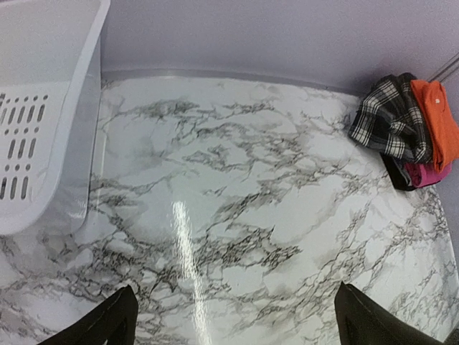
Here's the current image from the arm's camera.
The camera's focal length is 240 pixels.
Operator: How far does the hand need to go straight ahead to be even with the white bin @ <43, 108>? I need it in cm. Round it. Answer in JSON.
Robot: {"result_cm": 23}
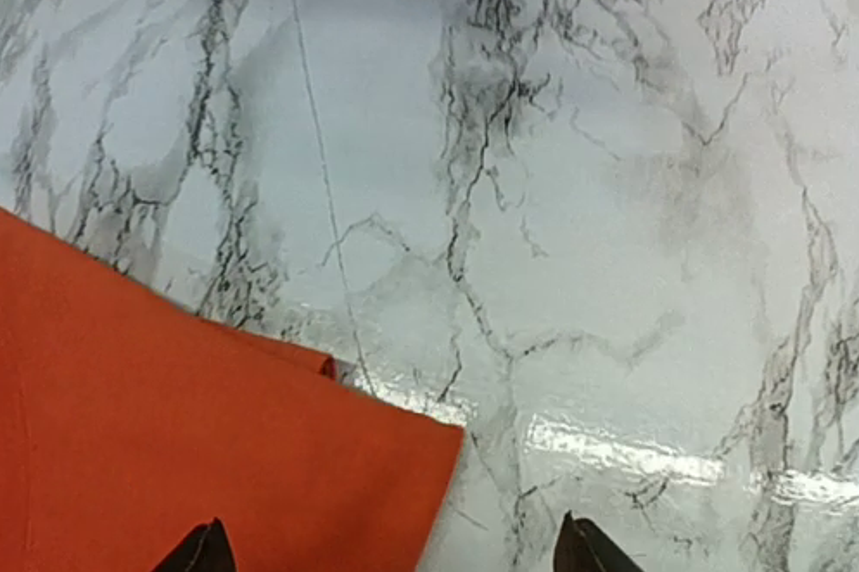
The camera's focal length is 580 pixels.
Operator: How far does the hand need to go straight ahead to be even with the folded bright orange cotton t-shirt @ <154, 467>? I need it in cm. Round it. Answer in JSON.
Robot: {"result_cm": 5}
